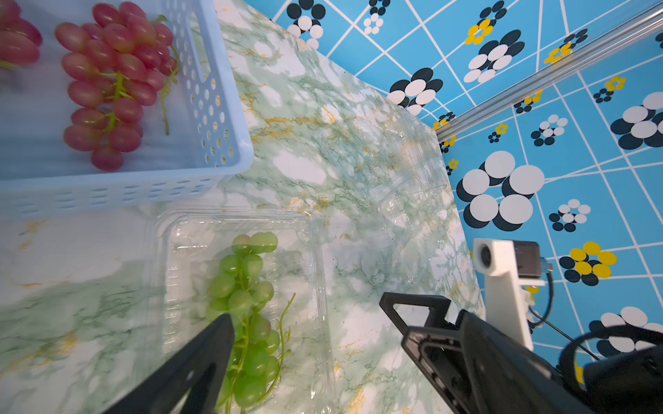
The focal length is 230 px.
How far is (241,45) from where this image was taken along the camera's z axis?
12.79 inches

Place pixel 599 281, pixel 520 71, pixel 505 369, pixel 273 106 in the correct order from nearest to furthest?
pixel 505 369, pixel 273 106, pixel 599 281, pixel 520 71

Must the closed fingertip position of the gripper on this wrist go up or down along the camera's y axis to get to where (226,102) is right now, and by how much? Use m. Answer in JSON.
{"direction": "up", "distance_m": 0.122}

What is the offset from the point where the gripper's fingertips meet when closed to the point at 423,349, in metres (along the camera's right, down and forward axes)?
(0.059, 0.056, 0.075)

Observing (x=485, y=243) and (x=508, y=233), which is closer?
(x=485, y=243)

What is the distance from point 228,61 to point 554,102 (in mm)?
816

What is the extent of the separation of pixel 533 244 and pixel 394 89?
0.52 meters

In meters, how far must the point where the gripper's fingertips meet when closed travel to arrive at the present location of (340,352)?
0.23

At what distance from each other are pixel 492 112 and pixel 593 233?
1.306 ft

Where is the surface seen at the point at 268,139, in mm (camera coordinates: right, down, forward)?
(-99, -69, 308)

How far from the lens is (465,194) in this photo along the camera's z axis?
0.77 meters

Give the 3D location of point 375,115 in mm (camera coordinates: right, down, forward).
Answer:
(74, -170, 533)

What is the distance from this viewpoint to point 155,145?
215 mm

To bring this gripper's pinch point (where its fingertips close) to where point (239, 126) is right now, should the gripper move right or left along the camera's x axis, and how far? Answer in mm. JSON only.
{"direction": "left", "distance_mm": 85}

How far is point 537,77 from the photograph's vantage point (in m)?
0.65

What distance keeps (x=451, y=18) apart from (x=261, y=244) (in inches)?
21.02

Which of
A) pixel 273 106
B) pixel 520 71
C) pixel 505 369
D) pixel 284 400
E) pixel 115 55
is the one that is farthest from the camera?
pixel 520 71

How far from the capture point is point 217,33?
202 millimetres

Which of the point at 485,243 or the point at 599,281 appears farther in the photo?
the point at 599,281

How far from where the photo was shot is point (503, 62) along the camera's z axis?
0.59 m

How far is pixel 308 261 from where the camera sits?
0.29 m

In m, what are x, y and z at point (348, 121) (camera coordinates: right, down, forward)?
(0.011, -0.132, 0.450)

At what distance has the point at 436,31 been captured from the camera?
486mm

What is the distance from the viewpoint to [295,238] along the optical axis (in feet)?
0.95

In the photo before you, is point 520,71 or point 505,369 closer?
point 505,369

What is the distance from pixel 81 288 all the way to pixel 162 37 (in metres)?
0.21

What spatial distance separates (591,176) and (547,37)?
33.1cm
